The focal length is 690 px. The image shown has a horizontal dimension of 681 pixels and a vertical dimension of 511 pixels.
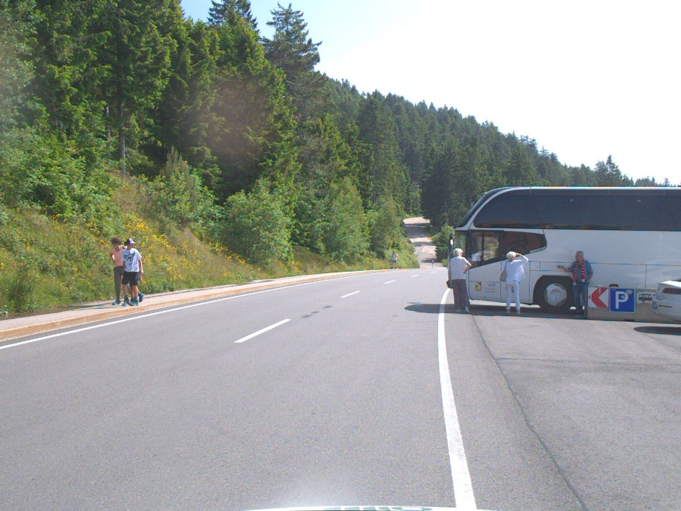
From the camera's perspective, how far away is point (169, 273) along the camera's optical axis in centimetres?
2504

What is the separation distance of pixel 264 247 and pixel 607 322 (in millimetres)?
24088

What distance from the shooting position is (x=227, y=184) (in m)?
44.7

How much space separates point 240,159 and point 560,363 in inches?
1515

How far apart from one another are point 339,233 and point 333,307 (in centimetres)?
3924

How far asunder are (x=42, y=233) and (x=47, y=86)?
6754mm

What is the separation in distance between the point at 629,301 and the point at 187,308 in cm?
1141

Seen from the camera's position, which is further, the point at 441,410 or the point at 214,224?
the point at 214,224

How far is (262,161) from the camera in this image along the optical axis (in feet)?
150

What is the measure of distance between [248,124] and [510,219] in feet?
103

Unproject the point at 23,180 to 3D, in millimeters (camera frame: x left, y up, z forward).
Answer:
(9741, 2198, 21137)

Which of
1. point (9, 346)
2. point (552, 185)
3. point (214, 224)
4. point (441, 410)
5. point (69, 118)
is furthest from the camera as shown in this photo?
point (214, 224)

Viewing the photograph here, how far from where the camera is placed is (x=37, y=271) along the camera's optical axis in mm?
18570

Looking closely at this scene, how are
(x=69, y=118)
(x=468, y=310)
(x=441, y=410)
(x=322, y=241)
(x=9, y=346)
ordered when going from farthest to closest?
(x=322, y=241)
(x=69, y=118)
(x=468, y=310)
(x=9, y=346)
(x=441, y=410)

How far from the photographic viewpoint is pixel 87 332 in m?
12.6

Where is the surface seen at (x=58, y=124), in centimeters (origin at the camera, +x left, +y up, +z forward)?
(1221, 540, 2968)

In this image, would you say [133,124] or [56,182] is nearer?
[56,182]

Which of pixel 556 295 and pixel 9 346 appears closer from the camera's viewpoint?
pixel 9 346

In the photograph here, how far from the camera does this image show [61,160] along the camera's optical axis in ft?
73.6

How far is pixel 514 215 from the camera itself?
757 inches

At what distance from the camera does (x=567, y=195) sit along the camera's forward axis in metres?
18.8

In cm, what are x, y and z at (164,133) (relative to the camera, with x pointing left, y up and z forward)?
(1100, 728, 4286)

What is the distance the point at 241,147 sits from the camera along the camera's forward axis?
46.4 m
